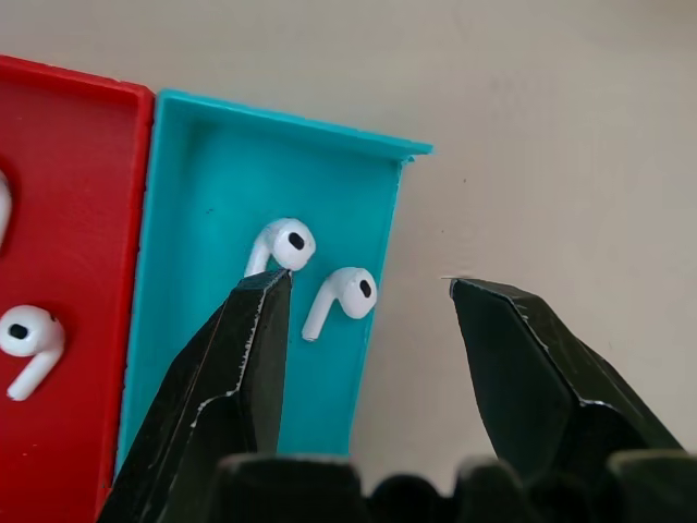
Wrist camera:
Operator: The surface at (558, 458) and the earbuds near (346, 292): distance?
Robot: 8.0 centimeters.
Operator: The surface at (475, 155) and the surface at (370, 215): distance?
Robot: 4.1 centimeters.
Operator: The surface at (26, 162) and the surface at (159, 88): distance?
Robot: 4.3 centimeters.
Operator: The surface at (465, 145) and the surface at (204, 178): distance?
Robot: 8.6 centimeters.
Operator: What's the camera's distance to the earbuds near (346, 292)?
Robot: 13.5 centimeters.
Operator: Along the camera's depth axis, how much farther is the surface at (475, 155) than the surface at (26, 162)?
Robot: 2.3 centimeters.
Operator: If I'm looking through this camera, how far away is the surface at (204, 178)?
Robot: 13.2 centimeters.
